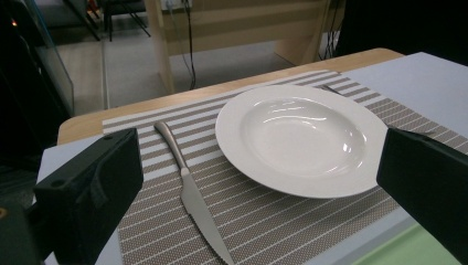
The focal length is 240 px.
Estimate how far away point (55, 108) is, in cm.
119.7
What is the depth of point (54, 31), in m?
2.964
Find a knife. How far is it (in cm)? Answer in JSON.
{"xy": [193, 195], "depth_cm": 25.7}
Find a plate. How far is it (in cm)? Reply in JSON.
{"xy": [300, 137], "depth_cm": 32.7}
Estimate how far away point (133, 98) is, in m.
1.729
